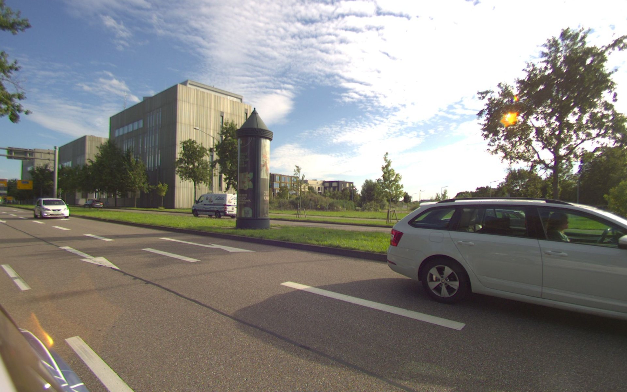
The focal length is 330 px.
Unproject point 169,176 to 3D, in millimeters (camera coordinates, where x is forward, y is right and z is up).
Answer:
(63992, -27390, 3478)

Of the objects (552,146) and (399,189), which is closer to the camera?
(552,146)

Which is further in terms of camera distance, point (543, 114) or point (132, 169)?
point (132, 169)

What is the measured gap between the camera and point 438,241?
466 cm

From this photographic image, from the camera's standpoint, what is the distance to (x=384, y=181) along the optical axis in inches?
953

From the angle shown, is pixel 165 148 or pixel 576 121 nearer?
pixel 576 121

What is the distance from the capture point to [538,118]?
19708mm

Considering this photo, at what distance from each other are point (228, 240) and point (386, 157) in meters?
16.2

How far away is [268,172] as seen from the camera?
14599mm

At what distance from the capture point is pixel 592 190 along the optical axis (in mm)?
71065

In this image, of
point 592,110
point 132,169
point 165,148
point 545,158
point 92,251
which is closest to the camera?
point 92,251

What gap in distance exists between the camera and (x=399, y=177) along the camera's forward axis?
24.7 m

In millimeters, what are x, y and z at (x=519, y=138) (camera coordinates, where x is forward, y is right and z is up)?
(19822, 12841, 3372)

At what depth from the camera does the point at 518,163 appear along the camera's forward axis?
71.0ft

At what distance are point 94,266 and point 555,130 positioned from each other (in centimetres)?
2219

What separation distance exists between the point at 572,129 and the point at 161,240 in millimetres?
22071

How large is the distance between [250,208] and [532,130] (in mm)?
17768

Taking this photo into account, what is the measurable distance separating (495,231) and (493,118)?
55.1 ft

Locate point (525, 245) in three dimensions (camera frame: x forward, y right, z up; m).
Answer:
(3.96, 2.64, -0.60)

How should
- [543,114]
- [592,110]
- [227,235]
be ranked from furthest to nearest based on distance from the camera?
[543,114], [592,110], [227,235]

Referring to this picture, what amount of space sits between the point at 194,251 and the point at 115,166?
6538 cm

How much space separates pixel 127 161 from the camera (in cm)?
5718

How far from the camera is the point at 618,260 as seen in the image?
3401 millimetres
